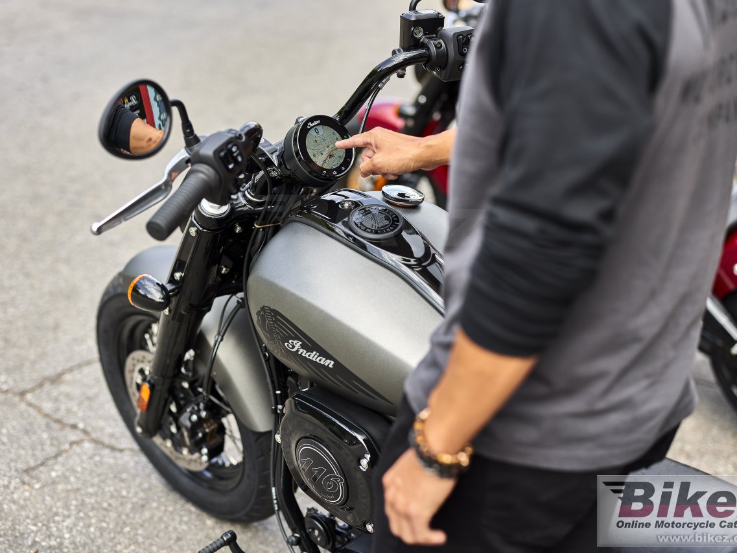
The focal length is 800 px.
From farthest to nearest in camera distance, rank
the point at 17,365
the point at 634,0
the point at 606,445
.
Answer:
1. the point at 17,365
2. the point at 606,445
3. the point at 634,0

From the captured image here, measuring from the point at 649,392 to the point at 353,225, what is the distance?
71 cm

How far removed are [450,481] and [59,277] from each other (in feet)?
10.0

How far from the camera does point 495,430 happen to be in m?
1.02

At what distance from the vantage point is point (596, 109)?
2.62ft

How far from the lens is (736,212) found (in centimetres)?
264

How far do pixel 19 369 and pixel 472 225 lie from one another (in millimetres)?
2558

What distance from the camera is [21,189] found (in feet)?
14.6

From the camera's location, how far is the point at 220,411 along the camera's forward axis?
7.05 ft

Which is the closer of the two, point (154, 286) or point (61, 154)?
point (154, 286)

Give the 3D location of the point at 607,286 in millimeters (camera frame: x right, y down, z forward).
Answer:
(284, 12, 951)

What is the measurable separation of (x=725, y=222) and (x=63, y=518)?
6.77ft

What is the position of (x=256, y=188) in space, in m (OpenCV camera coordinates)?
(-0.23, -0.18, 1.65)

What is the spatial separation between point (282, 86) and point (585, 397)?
17.9ft

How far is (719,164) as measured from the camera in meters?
0.96

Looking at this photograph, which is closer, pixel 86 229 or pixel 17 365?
pixel 17 365

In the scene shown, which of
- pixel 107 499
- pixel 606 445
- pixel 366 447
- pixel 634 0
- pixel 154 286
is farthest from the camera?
pixel 107 499

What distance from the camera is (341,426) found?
5.03 feet

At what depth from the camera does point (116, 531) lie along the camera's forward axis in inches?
92.8

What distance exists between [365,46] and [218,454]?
565 cm

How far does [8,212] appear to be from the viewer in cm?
420

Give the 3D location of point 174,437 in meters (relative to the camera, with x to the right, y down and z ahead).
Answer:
(-0.55, 0.46, 2.26)

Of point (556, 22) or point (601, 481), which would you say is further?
point (601, 481)
